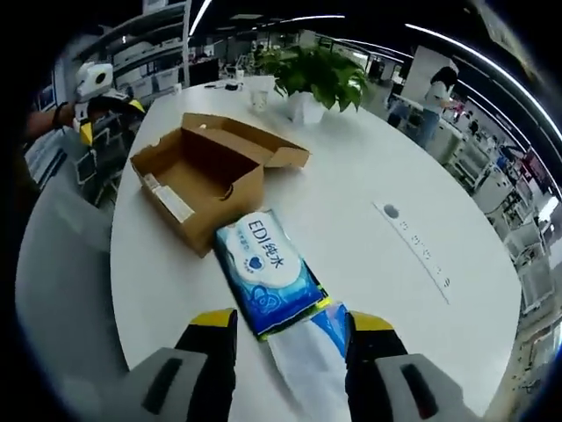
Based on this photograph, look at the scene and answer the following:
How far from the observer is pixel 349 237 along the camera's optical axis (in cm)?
32.6

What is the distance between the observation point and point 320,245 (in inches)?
12.17

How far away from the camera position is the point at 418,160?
0.59 metres

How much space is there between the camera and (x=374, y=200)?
1.297ft

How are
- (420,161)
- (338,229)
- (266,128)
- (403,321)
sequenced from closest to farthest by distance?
(403,321) → (338,229) → (266,128) → (420,161)

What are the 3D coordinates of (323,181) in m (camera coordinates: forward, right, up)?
(0.409, 0.075, 0.102)

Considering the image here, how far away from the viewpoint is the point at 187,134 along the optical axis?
1.170 feet

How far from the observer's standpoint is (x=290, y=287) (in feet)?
0.66

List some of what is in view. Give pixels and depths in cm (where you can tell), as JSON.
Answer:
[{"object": "box", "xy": [197, 177], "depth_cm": 37.0}, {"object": "tissue pack", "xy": [268, 272], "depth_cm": 20.0}, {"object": "cable port", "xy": [391, 211]}]

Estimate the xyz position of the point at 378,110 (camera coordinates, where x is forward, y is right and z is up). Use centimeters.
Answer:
(358.8, 220.5, 290.1)

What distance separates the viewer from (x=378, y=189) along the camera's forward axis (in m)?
0.42

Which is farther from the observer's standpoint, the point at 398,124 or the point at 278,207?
the point at 398,124

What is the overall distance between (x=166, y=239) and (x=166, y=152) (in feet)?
0.78

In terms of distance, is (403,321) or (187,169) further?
(187,169)

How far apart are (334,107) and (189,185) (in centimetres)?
81.1

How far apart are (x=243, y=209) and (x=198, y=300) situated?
161mm

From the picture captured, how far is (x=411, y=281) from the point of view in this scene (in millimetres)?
283

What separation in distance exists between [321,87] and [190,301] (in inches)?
23.85
